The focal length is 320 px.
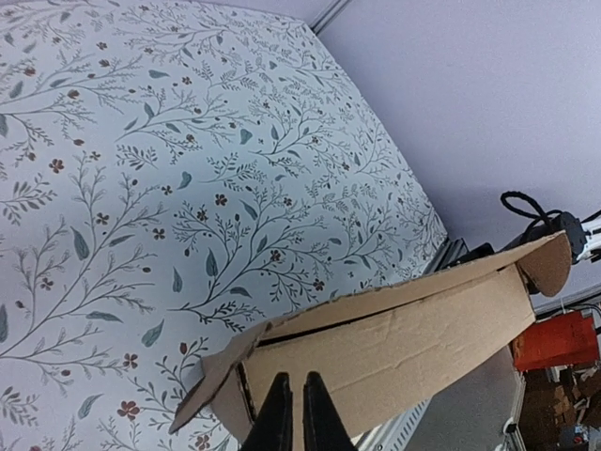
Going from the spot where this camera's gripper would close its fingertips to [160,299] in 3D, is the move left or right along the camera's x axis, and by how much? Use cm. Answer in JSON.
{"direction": "left", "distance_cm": 13.5}

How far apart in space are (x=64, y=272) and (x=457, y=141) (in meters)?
0.81

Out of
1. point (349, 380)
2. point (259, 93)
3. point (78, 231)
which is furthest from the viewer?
point (259, 93)

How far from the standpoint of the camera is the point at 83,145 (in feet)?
0.96

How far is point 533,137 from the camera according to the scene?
0.59 metres

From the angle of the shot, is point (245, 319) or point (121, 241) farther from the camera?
point (245, 319)

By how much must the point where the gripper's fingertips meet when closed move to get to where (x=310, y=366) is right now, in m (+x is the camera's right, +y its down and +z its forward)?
(0.006, 0.018, 0.052)

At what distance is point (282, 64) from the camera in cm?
60.4

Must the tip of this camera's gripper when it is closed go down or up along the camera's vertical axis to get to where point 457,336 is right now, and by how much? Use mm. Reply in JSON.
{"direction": "down", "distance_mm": 24}

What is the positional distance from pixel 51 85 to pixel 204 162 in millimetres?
228

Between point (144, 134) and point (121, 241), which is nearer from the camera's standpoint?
point (121, 241)

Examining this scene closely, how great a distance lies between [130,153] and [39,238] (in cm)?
14.3

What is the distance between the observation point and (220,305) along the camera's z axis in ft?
1.06

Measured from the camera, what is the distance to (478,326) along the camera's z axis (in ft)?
0.64

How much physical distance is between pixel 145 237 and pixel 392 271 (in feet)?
1.33

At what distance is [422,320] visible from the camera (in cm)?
17.8

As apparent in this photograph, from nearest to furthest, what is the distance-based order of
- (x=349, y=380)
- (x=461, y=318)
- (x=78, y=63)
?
(x=349, y=380) < (x=461, y=318) < (x=78, y=63)

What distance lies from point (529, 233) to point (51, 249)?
0.53m

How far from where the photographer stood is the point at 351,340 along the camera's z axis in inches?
6.19

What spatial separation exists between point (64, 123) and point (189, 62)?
0.23m

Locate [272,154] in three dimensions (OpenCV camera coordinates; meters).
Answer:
(-0.037, -0.099, 0.472)

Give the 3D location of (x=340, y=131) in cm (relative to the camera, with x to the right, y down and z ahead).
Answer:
(8.6, -18.0, 62.3)

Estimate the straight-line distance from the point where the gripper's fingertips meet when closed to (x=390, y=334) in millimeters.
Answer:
91

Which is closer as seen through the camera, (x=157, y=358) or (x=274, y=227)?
(x=157, y=358)

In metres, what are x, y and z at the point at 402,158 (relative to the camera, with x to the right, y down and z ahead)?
(0.260, -0.155, 0.757)

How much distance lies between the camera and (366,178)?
607mm

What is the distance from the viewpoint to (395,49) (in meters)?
0.73
